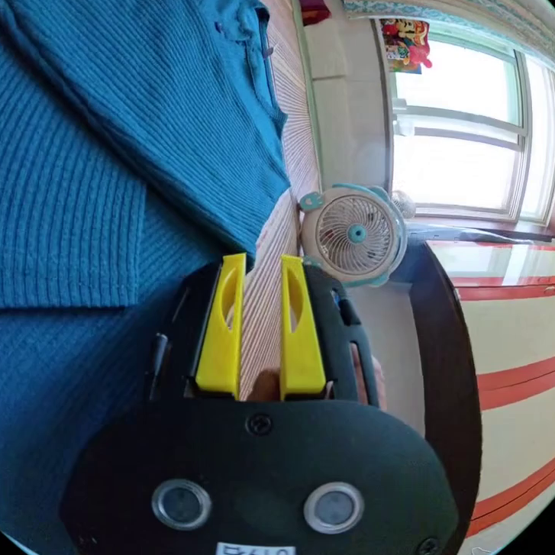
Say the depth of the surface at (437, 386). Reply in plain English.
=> The depth is 130.3cm.
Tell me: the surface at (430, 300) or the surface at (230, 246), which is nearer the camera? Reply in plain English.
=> The surface at (230, 246) is nearer.
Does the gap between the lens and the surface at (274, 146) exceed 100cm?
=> no
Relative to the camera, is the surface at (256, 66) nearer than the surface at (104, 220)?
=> no
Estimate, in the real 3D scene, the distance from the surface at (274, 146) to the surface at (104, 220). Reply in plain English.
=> They're about 47.1cm apart.
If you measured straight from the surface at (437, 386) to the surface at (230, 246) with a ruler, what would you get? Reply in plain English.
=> Best guess: 188.6cm.
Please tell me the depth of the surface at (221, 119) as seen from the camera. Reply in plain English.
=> Approximately 26.1cm.
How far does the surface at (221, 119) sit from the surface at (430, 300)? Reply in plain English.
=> Straight line: 210.0cm.
